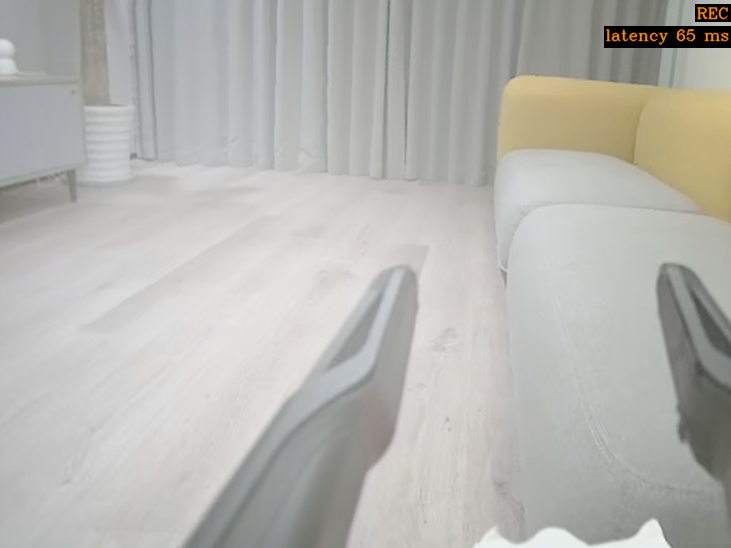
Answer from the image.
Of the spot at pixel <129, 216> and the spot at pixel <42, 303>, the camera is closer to the spot at pixel <42, 303>.
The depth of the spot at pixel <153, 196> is 2.90m.
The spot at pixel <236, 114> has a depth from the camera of 3.58m.
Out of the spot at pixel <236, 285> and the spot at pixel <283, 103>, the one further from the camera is the spot at pixel <283, 103>.
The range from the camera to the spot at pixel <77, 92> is 2.62m.
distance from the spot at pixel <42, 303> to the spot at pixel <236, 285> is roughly 0.44m
